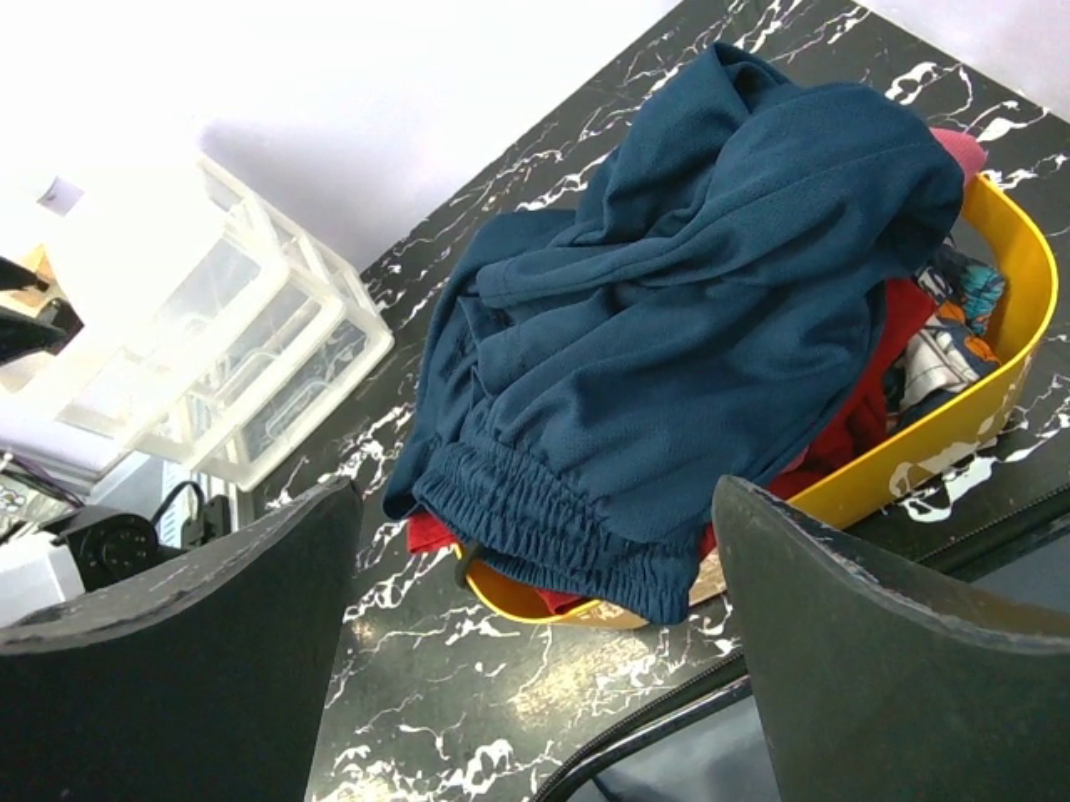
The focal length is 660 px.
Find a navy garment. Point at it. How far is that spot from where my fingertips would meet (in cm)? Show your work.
Where the fingertips would meet: at (533, 493), depth ≈ 14.9 cm
Navy garment: at (637, 346), depth ≈ 25.7 cm
Forward = object depth - fingertip depth = 25.7 - 14.9 = 10.8 cm
Right of the fingertips ≈ 3.9 cm
Down from the fingertips ≈ -4.3 cm
Distance = √(forward² + right² + down²) = √(10.8² + 3.9² + (-4.3)²) = 12.3 cm
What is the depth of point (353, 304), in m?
0.634
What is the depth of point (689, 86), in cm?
26.2
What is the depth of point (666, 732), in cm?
27.7
